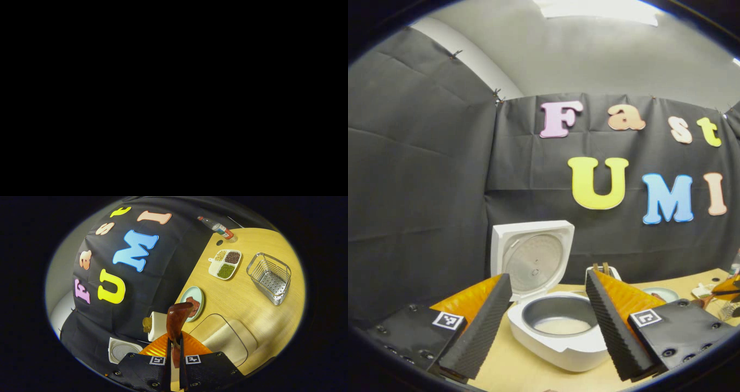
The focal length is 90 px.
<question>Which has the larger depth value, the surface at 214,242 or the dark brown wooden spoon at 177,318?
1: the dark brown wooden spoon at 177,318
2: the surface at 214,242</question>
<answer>2</answer>
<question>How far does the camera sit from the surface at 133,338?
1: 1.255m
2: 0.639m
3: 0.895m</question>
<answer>3</answer>
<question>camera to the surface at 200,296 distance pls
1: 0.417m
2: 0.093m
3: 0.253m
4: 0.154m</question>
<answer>1</answer>
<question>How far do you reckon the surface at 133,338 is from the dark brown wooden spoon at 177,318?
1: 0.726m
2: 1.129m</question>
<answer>2</answer>
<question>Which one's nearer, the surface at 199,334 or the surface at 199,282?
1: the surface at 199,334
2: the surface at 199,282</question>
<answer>1</answer>
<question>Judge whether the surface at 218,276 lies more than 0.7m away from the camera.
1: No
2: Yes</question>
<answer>1</answer>
